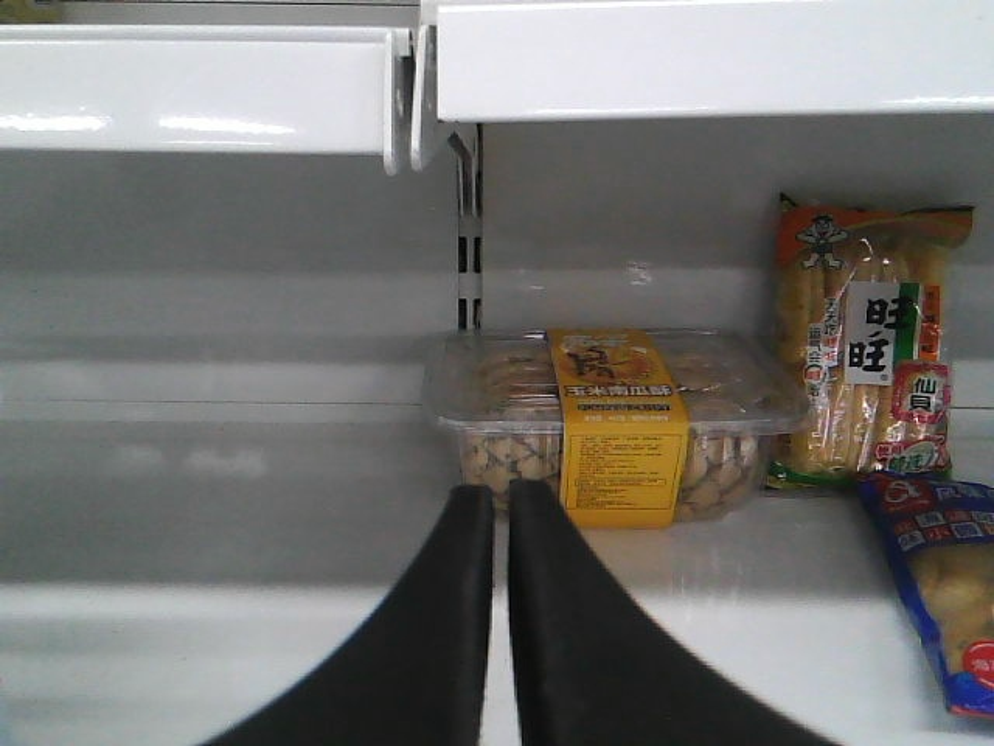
(1) Does reaching the blue pack seen at (x=938, y=606) mean moving the hand left or right?
Solution: right
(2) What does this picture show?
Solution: A dark gripper reaches toward a mostly empty white shelf holding a few packaged snacks, including a clear plastic box with a yellow label.
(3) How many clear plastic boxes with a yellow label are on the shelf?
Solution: There is one.
(4) gripper cam: up or down to line up with the blue pack seen at (x=938, y=606)?
Solution: down
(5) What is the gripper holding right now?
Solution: Nothing, as far as can be seen.
